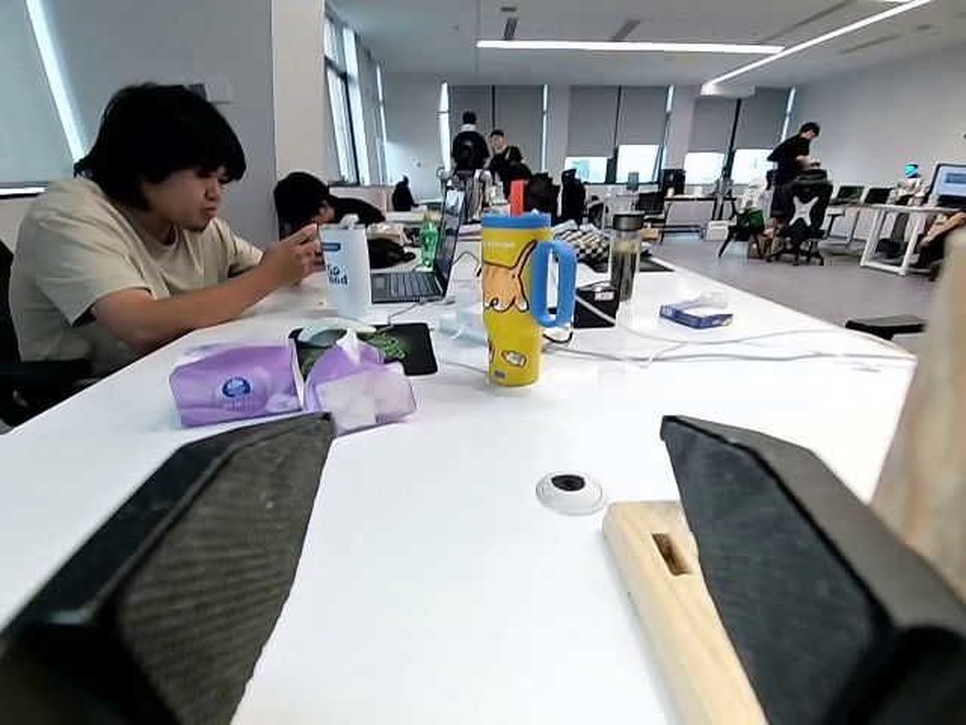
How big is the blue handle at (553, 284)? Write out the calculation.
Real span ≈ 9.6 cm
Opposite edges: (553, 240), (553, 327)
Span in pixels = 327 - 240 = 87 px
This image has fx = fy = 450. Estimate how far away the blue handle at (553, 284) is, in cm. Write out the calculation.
Depth = focal length · real span / span in pixels = 450 · 9.6 / 87 = 49.7 cm
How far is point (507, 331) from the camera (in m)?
0.559
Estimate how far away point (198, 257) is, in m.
1.019
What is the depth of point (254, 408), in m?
0.490
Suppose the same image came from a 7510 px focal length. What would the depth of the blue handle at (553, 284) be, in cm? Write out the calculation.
Depth = focal length · real span / span in pixels = 7510 · 9.6 / 87 = 828.7 cm
